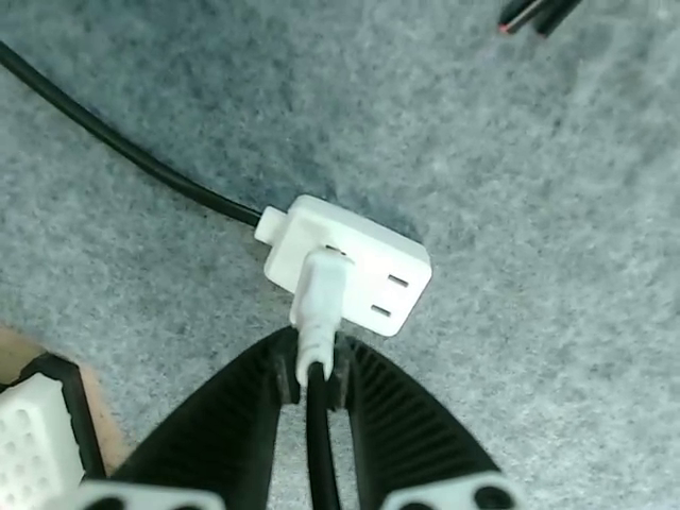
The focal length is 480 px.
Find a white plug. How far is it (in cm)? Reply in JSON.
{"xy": [321, 293], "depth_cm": 12.1}
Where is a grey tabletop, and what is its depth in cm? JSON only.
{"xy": [551, 192], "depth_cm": 14.0}
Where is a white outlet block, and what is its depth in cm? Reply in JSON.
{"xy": [367, 272], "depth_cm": 13.5}
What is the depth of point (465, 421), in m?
0.18
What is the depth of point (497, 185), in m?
0.14
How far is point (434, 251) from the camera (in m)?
0.15
